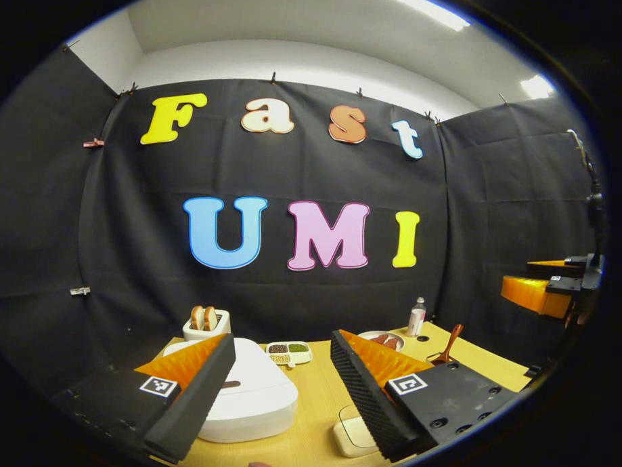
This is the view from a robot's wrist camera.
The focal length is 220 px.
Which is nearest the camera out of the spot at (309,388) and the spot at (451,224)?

the spot at (309,388)

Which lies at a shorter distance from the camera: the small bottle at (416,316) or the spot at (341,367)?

the spot at (341,367)

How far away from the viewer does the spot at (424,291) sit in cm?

around 97.0 cm

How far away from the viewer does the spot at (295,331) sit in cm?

around 79.6 cm

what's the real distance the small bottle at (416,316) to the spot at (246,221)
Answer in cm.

around 79.2 cm

